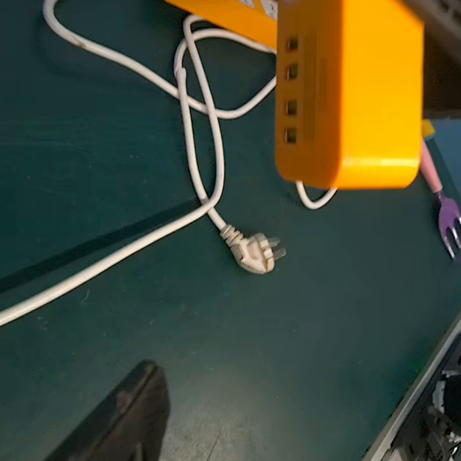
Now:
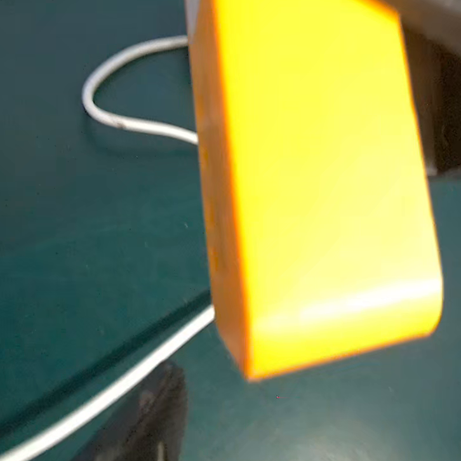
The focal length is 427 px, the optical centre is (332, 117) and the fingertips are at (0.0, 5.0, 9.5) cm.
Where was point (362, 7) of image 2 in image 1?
[409, 20]
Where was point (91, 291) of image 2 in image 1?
[30, 199]
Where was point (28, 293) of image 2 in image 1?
out of view
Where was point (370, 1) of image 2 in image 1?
[413, 17]
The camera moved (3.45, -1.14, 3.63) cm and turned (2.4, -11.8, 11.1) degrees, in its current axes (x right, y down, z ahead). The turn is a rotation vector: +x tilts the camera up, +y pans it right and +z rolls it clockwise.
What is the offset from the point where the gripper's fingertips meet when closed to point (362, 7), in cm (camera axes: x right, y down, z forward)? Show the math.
Match in image 1: (409, 20)
Lens distortion: small
Without the rotation = (409, 20) rotated by (-2.4, 11.8, -11.1) degrees = (483, 11)
Shift in x = 483 − 362 = 121 px
Pixels from centre = 483 − 332 = 151 px
Depth = (focal length × move right − pixels from centre × move ahead) / shift = (427 × 3.45 − 151 × 3.63) / 121 = (1473.15 − 548.13) / 121 = 925.02 / 121 = 7.6 cm
Right of the camera ≈ 0.5 cm
Down from the camera ≈ -1.8 cm
Offset = (right, down, depth) − fingertips = (0.5, -1.8, 7.6) − (0.0, 5.0, 9.5) = (0.5, -6.8, -1.9) cm
If I closed now, would that point be between the fingertips? no
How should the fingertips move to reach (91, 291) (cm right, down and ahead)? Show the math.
Match in image 1: (30, 199)
Lens distortion: small
Without the rotation = (30, 199) rotated by (-2.4, 11.8, -11.1) degrees = (164, 251)
Shift in x = 164 − 91 = 73 px
Pixels from centre = 164 − 332 = -168 px
Depth = (focal length × move right − pixels from centre × move ahead) / shift = (427 × 3.45 − (-168) × 3.63) / 73 = (1473.15 − (-609.84)) / 73 = 2082.99 / 73 = 28.5 cm
Right of the camera ≈ -16.1 cm
Down from the camera ≈ 10.7 cm
Offset = (right, down, depth) − fingertips = (-16.1, 10.7, 28.5) − (0.0, 5.0, 9.5) = (-16.1, 5.7, 19.0) cm
If I closed now, would that point be between the fingertips? no
